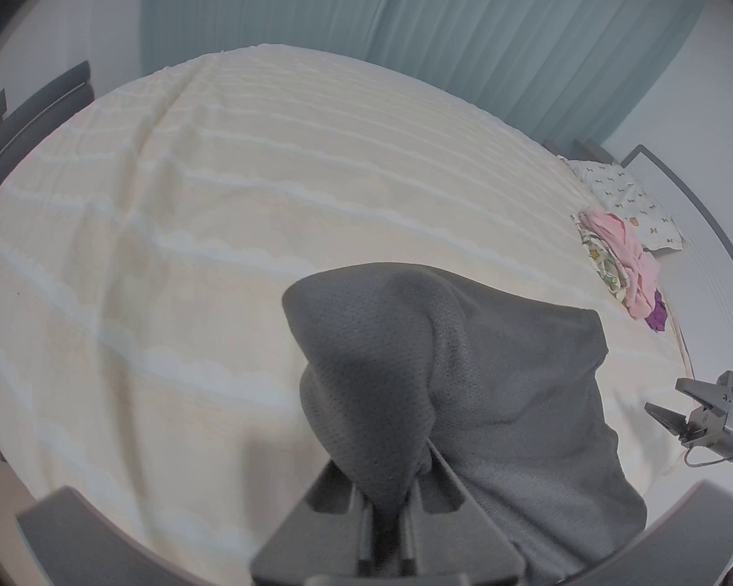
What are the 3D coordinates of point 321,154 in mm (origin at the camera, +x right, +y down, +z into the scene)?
(-49, -149, 226)

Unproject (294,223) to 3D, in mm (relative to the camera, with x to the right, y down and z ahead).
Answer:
(-54, -52, 166)

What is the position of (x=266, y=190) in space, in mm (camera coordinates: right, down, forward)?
(-84, -86, 176)

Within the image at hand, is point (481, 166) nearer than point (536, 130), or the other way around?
point (481, 166)

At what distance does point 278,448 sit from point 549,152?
1567 mm

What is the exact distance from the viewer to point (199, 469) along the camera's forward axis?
0.075 m

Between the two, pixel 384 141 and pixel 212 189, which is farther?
pixel 384 141

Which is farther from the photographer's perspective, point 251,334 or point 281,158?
point 281,158

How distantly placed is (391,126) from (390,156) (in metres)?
0.119

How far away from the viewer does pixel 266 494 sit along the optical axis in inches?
3.09

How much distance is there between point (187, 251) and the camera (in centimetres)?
12.8

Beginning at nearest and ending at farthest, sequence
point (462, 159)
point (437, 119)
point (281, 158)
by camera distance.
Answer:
point (281, 158) → point (462, 159) → point (437, 119)

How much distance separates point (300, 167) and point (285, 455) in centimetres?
22.8

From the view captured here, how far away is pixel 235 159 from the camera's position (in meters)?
0.189

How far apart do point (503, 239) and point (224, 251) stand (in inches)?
10.78

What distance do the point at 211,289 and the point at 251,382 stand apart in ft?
0.196

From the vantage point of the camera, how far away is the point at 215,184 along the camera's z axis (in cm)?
16.5

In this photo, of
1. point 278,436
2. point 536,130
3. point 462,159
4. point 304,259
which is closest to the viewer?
point 278,436

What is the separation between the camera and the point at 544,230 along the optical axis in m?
0.299

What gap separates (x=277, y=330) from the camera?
122 mm

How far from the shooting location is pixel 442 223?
216 millimetres

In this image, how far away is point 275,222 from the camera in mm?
162

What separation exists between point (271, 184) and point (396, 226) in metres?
0.113
